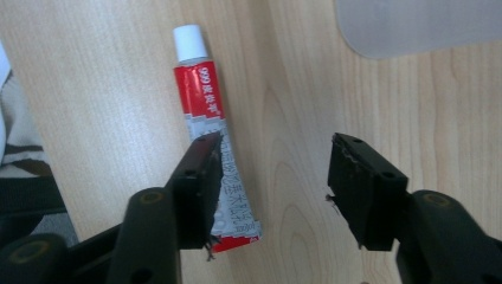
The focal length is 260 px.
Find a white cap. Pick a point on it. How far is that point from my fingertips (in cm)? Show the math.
Where the fingertips would meet: pixel (270, 156), depth ≈ 11.2 cm
White cap: pixel (188, 40), depth ≈ 12.5 cm
Forward = object depth - fingertip depth = 12.5 - 11.2 = 1.3 cm
Right of the fingertips ≈ -3.9 cm
Down from the fingertips ≈ -5.6 cm
Distance = sqrt(forward^2 + right^2 + down^2) = sqrt(1.3^2 + (-3.9)^2 + (-5.6)^2) = 6.9 cm
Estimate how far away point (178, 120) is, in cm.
14.7
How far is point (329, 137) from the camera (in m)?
0.165
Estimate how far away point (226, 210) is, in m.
0.147
